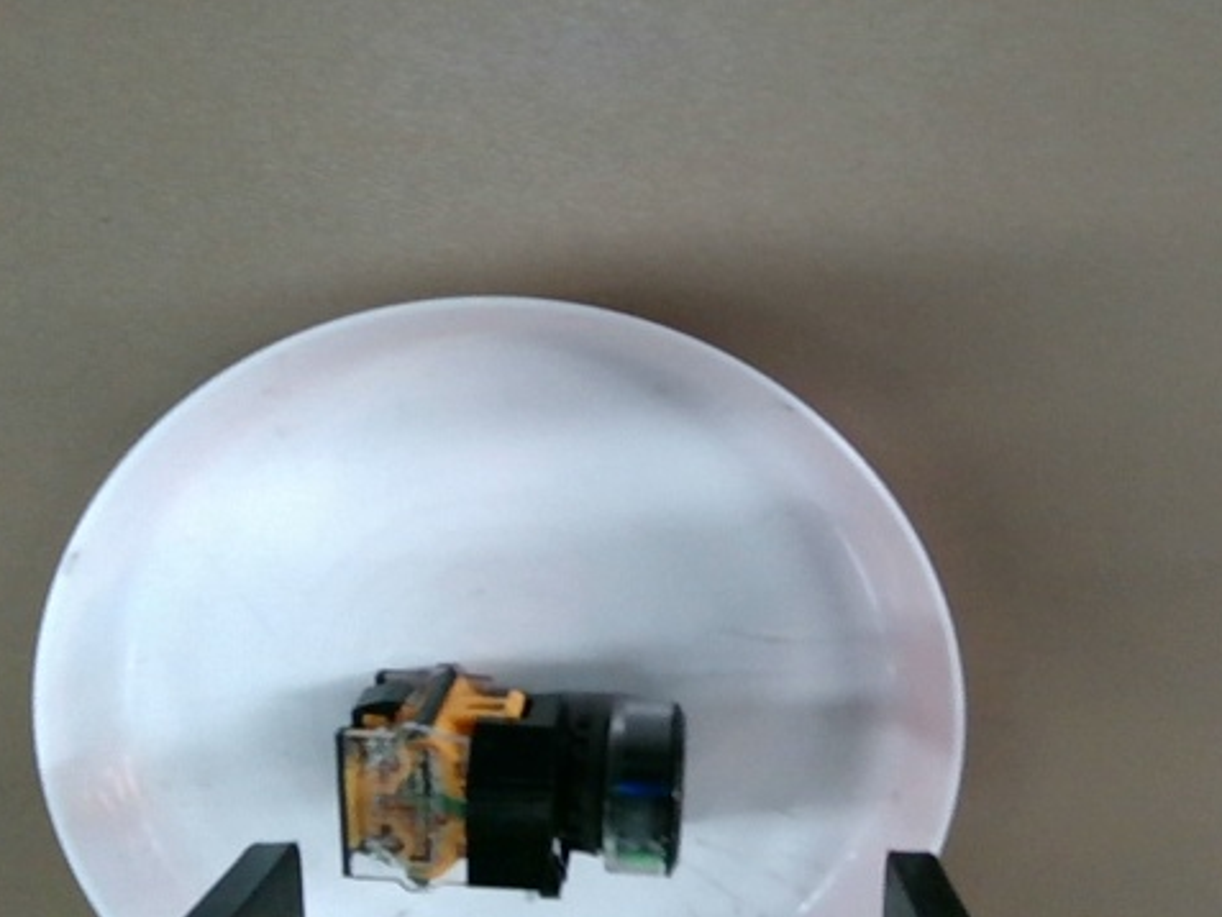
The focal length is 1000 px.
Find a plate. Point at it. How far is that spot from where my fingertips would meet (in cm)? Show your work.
Where the fingertips would meet: at (601, 874), depth ≈ 16.4 cm
Plate: at (549, 495), depth ≈ 20.2 cm
Ahead = object depth − fingertip depth = 20.2 − 16.4 = 3.8 cm
Right of the fingertips ≈ -1.3 cm
Down from the fingertips ≈ -6.3 cm
Distance = √(ahead² + right² + down²) = √(3.8² + (-1.3)² + (-6.3)²) = 7.5 cm
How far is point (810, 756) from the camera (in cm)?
22.0
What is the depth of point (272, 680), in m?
0.210
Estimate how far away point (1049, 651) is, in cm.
22.0
